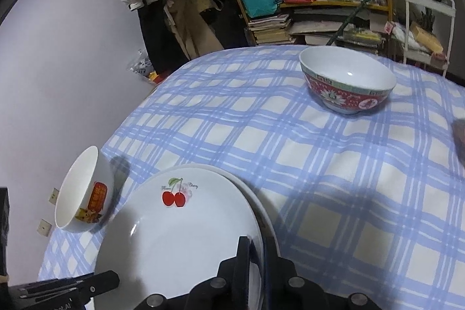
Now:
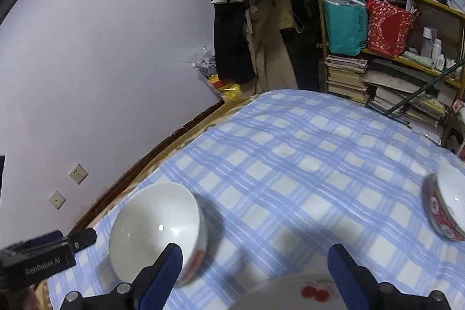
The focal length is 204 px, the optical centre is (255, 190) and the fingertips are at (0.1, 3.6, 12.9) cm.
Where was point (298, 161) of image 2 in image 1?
[206, 102]
